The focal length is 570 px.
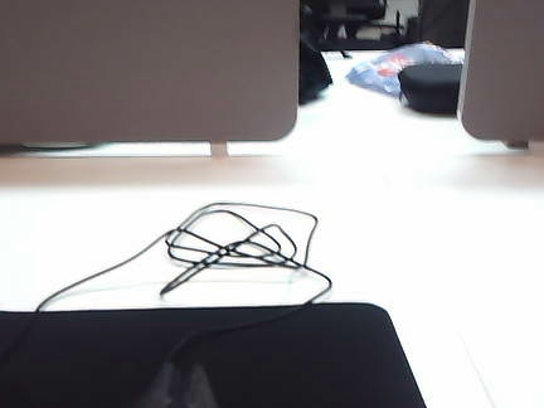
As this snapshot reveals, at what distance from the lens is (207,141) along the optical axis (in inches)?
28.19

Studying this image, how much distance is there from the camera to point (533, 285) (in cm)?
46.4

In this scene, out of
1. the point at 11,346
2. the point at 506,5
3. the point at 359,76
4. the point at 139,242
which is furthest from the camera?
the point at 359,76

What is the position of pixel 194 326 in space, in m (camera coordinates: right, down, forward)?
(-0.055, 0.086, 0.407)

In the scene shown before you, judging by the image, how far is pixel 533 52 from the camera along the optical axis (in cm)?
66.1

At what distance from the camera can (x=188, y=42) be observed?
25.79 inches

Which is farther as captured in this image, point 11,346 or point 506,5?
point 506,5

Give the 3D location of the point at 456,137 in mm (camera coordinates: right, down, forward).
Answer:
(250, -90, 791)

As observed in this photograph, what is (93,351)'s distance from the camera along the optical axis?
15.00 inches

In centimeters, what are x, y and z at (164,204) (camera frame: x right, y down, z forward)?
(-11.3, 0.1, 59.9)

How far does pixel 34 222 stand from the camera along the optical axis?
1.852 ft

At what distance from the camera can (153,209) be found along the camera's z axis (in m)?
0.589

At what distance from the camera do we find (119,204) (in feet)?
1.975

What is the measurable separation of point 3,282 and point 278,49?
1.273 feet

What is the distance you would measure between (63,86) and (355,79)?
22.77 inches

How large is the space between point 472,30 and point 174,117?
36.2 centimetres

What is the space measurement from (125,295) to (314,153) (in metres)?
0.368

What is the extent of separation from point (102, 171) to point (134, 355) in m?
0.358

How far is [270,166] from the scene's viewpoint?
697 mm

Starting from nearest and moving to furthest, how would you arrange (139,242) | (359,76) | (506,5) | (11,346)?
(11,346) < (139,242) < (506,5) < (359,76)

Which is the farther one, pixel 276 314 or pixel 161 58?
pixel 161 58

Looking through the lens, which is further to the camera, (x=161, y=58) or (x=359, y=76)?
(x=359, y=76)

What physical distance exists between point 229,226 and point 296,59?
0.231 m
